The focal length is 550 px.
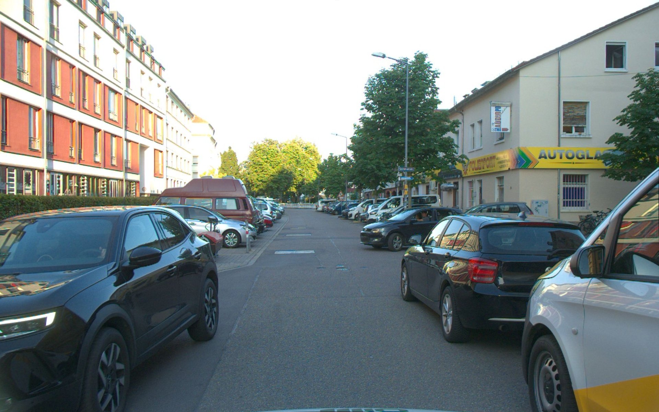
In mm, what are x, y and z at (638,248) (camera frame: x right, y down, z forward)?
(1626, 235, 2969)

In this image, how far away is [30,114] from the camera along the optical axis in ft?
103

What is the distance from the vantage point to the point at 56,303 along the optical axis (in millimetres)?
3635

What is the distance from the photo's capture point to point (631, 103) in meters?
28.2

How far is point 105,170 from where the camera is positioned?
142 ft

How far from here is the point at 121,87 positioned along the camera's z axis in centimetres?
4697

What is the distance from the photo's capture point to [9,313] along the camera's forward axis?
344cm

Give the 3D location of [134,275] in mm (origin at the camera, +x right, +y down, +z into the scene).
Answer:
(-1636, 562, 4518)

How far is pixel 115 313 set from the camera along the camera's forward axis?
13.1 ft

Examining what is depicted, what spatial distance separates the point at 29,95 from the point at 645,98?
3148 cm

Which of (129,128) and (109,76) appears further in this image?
(129,128)

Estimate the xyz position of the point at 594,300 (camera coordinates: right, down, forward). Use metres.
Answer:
(1.52, 0.54, 3.24)

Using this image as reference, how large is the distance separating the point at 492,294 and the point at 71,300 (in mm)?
3938

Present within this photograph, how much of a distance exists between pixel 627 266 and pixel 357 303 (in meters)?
5.84

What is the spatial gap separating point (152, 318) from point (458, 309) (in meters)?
3.29

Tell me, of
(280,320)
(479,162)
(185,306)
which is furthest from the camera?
(479,162)

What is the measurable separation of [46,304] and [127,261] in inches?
39.1

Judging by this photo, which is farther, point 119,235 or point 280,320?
point 280,320

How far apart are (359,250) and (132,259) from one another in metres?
13.8

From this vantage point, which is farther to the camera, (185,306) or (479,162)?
(479,162)

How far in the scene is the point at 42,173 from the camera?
33.1m

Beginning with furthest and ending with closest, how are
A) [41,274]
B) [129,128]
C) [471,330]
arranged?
[129,128] > [471,330] > [41,274]

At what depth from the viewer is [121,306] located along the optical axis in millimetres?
4005
